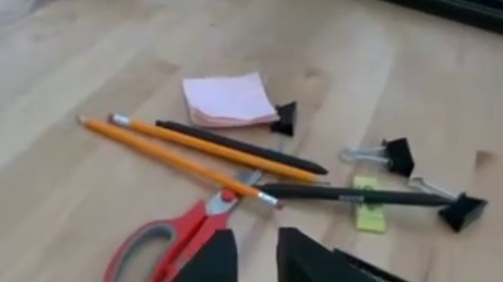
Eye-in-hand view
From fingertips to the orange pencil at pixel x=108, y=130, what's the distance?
303 mm.
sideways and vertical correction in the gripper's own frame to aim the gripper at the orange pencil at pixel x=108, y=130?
92 mm to the left / 57 mm down.
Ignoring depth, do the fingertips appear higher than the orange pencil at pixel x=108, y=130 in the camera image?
No.
